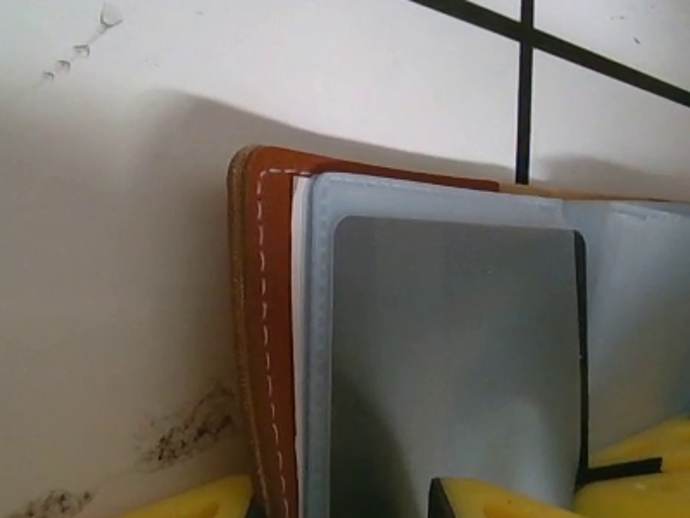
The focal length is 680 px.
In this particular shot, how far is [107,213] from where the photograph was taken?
0.276 feet

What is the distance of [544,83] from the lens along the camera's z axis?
13.5 centimetres

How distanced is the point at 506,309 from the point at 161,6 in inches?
2.62

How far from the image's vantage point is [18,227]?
78 mm

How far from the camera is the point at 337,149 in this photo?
105mm

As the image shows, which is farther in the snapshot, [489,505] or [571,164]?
[571,164]

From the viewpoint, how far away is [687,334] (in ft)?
0.479

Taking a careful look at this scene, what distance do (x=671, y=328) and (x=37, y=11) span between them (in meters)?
0.129

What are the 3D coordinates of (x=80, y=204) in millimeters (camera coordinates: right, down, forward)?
(-32, -7, 82)

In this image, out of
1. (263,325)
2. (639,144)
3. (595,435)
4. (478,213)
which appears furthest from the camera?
(639,144)

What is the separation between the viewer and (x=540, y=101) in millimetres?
135

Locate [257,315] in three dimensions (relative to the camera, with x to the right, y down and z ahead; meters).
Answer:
(-0.010, 0.007, 0.080)

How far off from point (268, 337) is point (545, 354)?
5.5 cm

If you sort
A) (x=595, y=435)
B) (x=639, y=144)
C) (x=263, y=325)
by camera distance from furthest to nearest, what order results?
1. (x=639, y=144)
2. (x=595, y=435)
3. (x=263, y=325)

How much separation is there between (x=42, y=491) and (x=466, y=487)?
0.051m

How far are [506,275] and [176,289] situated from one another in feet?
0.166

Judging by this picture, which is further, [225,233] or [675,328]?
[675,328]

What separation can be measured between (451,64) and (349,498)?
0.244 ft

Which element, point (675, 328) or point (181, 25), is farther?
point (675, 328)

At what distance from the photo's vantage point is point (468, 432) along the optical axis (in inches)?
4.05

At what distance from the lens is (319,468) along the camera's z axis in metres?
0.086

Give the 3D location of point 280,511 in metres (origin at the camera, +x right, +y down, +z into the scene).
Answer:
(-0.008, 0.031, 0.083)

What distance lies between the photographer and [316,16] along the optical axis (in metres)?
0.103
